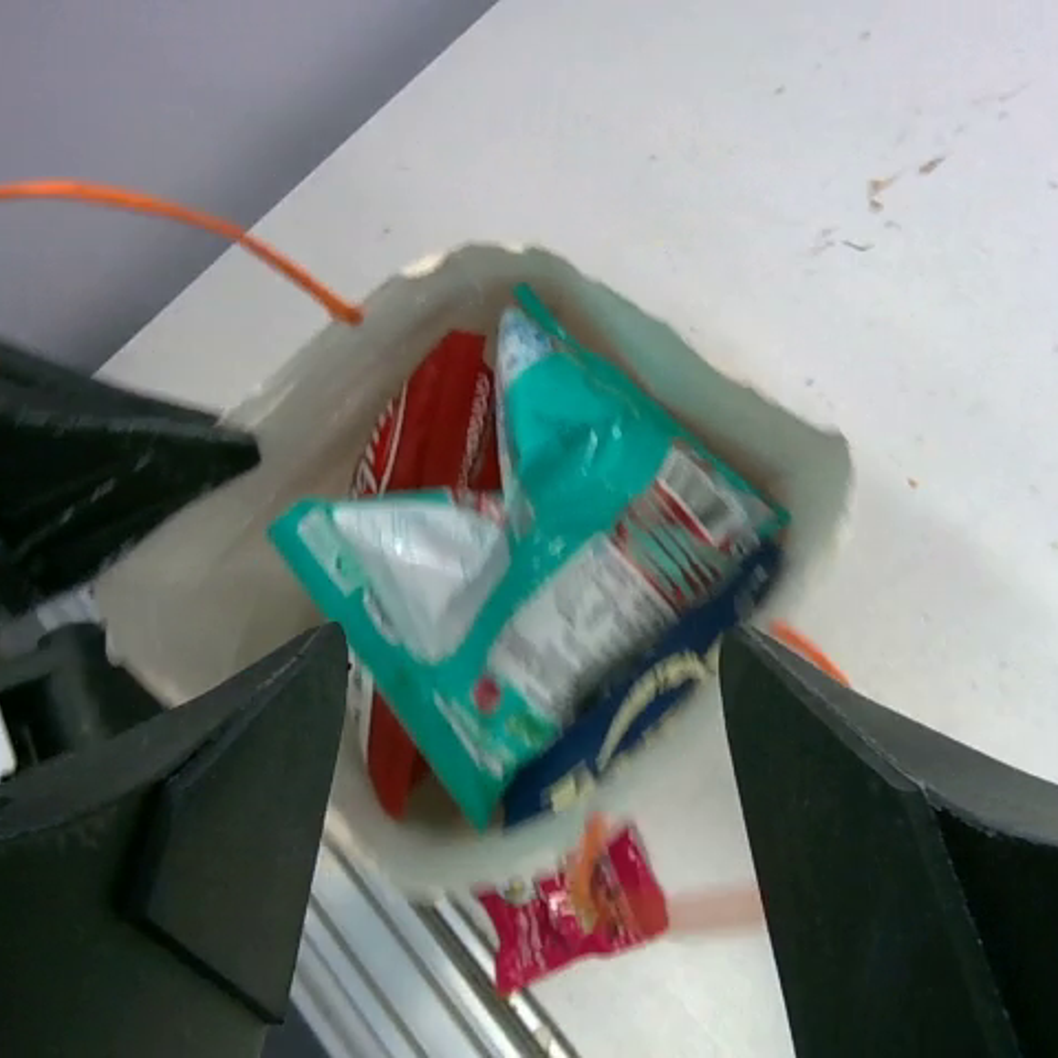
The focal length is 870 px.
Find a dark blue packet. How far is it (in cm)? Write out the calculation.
Pixel: (638, 699)
Edge pixels: (509, 826), (782, 553)
Span in pixels = √((782 − 509)² + (826 − 553)²) = 386 px
Physical span ≈ 13.1 cm
Distance from the camera = focal length × physical span / span in pixels = 870 × 13.1 / 386 = 29.5 cm
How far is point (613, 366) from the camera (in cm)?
30.4
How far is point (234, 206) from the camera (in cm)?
65.4
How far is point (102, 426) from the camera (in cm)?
23.0
